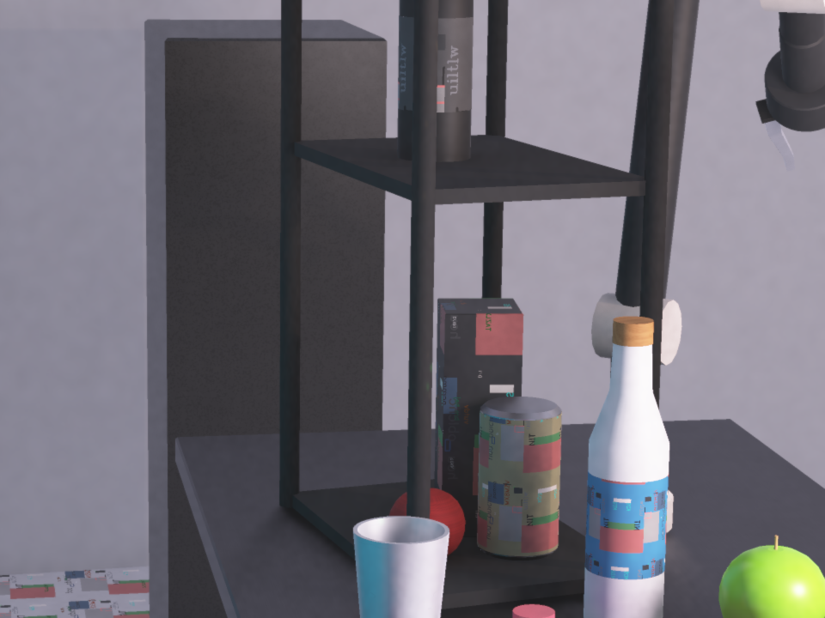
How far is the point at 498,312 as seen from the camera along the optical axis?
1822 mm

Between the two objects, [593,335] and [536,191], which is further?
[593,335]

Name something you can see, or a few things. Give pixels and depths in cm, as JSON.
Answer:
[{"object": "box", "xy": [469, 384], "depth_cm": 182.5}, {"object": "can", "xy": [519, 477], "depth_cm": 177.3}]

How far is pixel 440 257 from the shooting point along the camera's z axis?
4209 millimetres

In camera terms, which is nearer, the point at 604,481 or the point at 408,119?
the point at 604,481

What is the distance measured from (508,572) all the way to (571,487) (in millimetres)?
299

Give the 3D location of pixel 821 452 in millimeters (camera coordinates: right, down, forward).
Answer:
(823, 290, 4488)

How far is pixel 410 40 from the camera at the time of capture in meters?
1.78

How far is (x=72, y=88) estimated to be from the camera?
3.98 metres

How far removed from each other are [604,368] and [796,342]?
0.40 metres

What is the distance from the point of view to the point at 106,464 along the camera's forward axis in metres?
4.12

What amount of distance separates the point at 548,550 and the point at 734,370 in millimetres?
2663

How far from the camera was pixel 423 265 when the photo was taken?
1637 mm

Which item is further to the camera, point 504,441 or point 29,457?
point 29,457

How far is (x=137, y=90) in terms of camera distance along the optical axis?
4.01 m

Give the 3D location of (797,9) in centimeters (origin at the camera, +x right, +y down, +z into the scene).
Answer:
(34.5, -26.8, 199.3)

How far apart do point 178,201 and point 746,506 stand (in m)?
1.18

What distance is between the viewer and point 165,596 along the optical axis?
122.43 inches
